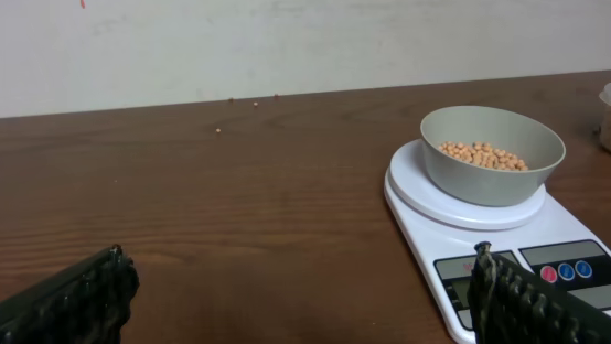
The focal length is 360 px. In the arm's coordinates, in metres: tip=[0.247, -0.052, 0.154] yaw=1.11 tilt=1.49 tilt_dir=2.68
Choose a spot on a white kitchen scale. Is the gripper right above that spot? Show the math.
White kitchen scale: at (536, 234)
Going straight down, the gripper lands: below the picture
Error right in the picture ≈ 0.191 m
Error up in the picture ≈ 0.156 m
Picture right, in the arm's axes = (cos(yaw), sin(yaw)) = (cos(1.11), sin(1.11)) = (0.445, 0.896)
Picture up, in the arm's axes = (-sin(yaw), cos(yaw)) = (-0.896, 0.445)
Move = error right × picture right + error up × picture up = 0.191 × (0.445, 0.896) + 0.156 × (-0.896, 0.445) = (-0.055, 0.241) m
New position = tip + move = (0.247, -0.052) + (-0.055, 0.241) = (0.192, 0.189) m
Distance to move = √((-0.055)² + 0.241²) = 0.247 m
Lined up (within 0.02 m)? 0.247 ≥ 0.02, so no
